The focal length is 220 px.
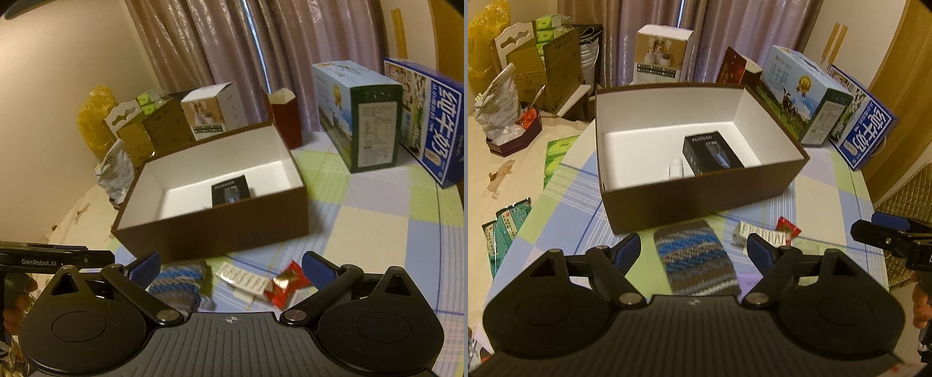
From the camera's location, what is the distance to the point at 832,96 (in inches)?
16.46

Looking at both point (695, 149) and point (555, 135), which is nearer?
point (695, 149)

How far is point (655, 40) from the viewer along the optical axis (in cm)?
44.8

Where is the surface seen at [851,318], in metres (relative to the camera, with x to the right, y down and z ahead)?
(0.046, 0.039, 0.041)

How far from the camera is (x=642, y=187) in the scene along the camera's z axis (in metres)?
0.246

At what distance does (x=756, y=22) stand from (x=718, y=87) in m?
1.007

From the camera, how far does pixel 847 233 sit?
16.06 inches

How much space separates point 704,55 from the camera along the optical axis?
4.205 feet

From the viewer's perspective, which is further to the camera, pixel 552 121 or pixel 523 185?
pixel 552 121

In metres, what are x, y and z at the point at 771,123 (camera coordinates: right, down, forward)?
(0.162, -0.128, 0.425)

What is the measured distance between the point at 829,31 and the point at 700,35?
32.11 inches

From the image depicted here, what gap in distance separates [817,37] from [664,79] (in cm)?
100.5

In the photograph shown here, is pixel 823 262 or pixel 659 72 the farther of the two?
pixel 659 72

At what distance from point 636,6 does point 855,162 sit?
151.9 cm

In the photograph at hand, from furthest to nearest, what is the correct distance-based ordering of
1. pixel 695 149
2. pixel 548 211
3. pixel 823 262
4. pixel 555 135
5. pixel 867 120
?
1. pixel 555 135
2. pixel 867 120
3. pixel 695 149
4. pixel 548 211
5. pixel 823 262

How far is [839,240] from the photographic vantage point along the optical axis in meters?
0.390

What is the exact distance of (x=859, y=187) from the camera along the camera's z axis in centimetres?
51.4

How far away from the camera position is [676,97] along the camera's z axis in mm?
440

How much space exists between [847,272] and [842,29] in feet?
3.589

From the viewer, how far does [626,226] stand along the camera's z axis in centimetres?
30.9

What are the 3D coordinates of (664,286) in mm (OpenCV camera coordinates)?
(-44, 150, 287)

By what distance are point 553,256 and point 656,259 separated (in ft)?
0.814

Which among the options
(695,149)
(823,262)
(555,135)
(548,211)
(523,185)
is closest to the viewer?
(823,262)
